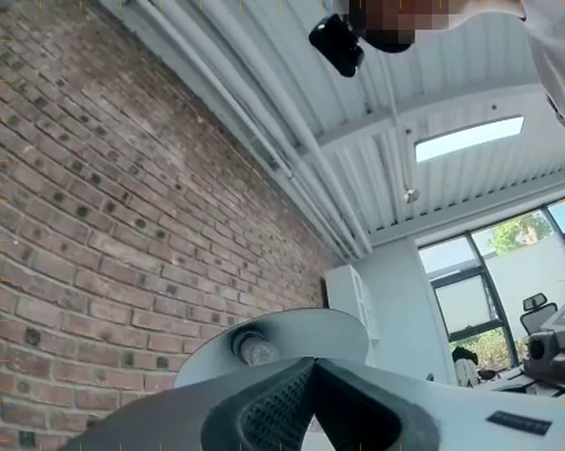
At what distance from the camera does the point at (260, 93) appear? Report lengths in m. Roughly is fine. 1.5
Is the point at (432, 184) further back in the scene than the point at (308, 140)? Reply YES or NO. YES
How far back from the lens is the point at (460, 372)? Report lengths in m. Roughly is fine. 1.4
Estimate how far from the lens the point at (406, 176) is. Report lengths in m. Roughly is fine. 2.1
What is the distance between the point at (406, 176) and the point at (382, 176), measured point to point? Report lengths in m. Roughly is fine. 0.3
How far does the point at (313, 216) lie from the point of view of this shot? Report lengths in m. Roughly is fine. 2.2
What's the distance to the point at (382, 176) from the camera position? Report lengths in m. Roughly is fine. 2.2
